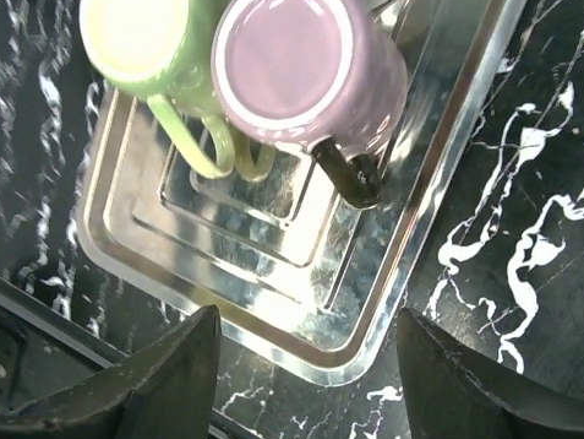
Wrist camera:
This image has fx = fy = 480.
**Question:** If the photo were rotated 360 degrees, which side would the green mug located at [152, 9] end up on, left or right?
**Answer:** left

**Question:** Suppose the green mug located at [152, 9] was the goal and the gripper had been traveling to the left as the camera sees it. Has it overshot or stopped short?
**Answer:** stopped short

